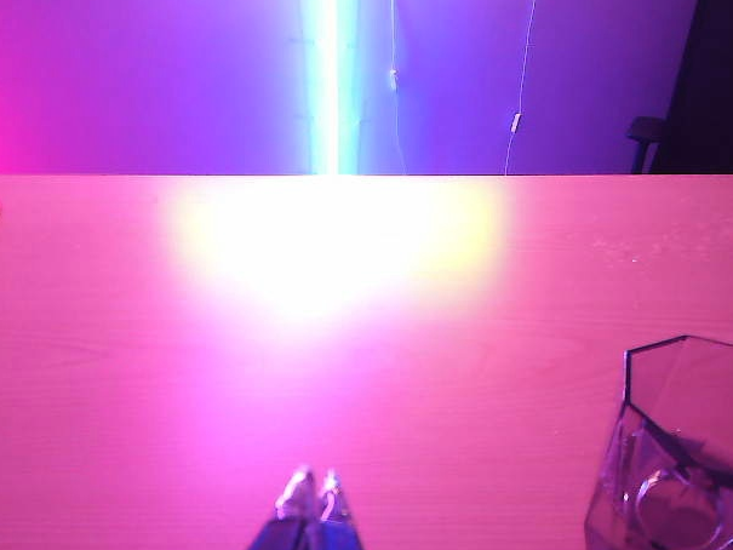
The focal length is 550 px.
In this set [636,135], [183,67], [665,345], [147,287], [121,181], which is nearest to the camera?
[665,345]

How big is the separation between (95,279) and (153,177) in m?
0.263

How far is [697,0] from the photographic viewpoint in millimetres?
1495

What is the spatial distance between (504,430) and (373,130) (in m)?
1.605

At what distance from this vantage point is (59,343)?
0.393 m

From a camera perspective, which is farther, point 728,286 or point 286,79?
point 286,79

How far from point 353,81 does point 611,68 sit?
0.813 metres

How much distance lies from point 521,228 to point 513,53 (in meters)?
1.345

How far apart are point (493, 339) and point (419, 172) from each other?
154.4 centimetres

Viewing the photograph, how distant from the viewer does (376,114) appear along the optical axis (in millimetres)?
1793

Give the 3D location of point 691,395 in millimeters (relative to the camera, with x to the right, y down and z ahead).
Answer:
(136, 50, 230)

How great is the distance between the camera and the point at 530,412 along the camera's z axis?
33.2 cm

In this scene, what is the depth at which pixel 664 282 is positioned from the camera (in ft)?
1.547

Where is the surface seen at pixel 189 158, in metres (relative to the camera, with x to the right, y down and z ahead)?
(-0.590, -0.390, 1.845)

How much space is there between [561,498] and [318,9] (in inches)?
65.24

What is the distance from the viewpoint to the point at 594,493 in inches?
11.06

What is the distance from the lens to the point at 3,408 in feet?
1.099

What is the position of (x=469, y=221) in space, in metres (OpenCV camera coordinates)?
(0.109, -0.057, 0.583)

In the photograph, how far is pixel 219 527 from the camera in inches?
10.40

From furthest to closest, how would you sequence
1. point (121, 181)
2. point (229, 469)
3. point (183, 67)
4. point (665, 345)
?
point (183, 67) → point (121, 181) → point (229, 469) → point (665, 345)

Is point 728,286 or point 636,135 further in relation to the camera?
point 636,135

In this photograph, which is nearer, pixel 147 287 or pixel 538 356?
pixel 538 356

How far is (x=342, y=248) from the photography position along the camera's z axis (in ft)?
1.727
